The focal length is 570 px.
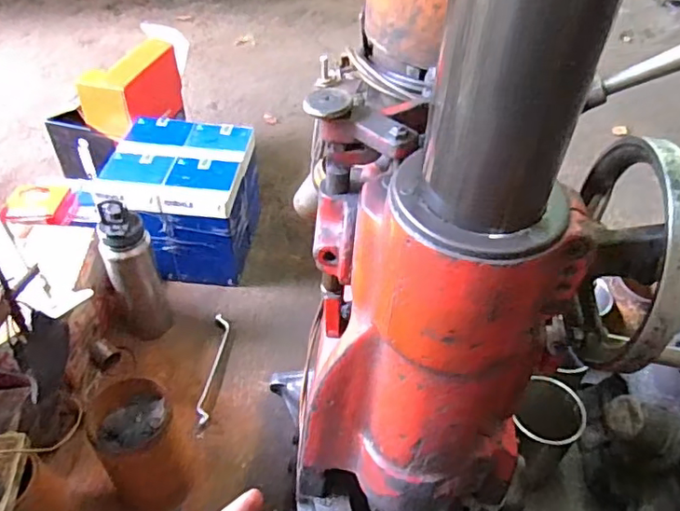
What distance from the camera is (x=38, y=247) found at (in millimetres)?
934

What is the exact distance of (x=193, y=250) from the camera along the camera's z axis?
42.05 inches

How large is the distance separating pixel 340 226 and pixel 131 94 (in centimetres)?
87.7

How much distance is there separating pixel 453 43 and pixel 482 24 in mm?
15

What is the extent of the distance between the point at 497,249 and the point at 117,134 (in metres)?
1.042

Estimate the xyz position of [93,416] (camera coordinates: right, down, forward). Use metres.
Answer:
(-0.310, 0.202, 0.718)

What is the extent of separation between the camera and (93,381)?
95.3 cm

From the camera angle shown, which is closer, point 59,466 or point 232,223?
point 59,466

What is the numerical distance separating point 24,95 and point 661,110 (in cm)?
177.7

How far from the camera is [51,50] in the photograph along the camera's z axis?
1.741m

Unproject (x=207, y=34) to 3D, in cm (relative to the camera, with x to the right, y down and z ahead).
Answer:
(-43.4, -72.1, 186.6)

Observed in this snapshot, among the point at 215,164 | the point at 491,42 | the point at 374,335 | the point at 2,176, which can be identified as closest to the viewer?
the point at 491,42

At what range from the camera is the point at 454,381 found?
13.17 inches

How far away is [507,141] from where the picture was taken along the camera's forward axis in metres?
0.240

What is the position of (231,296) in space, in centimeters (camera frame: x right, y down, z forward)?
(-21.0, 7.9, 110.6)

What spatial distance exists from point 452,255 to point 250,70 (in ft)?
5.201

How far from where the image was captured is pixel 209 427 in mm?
901

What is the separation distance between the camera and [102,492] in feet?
2.680

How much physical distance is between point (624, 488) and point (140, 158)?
0.932 m

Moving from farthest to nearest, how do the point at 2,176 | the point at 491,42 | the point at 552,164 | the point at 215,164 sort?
the point at 2,176 > the point at 215,164 > the point at 552,164 > the point at 491,42

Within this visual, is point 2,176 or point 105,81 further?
point 2,176

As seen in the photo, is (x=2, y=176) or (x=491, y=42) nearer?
(x=491, y=42)

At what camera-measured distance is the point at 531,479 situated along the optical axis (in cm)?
85.6
